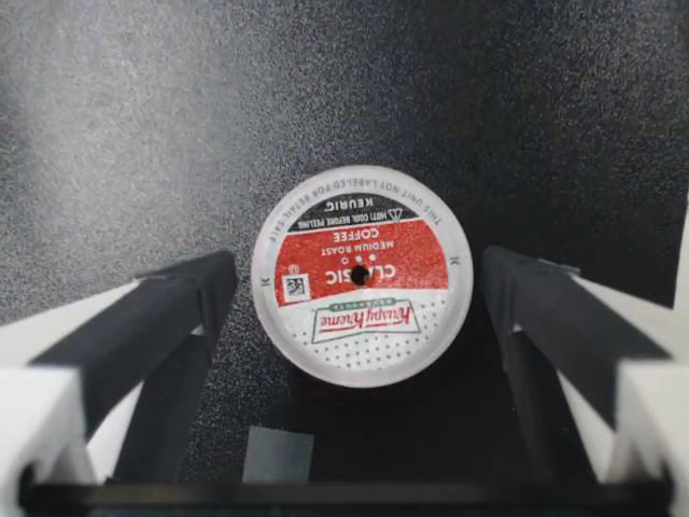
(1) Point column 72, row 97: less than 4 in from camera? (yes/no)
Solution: no
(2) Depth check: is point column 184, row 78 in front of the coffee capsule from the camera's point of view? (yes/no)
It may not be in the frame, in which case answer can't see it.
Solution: no
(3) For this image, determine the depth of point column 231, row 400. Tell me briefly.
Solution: Looks like 8 in.
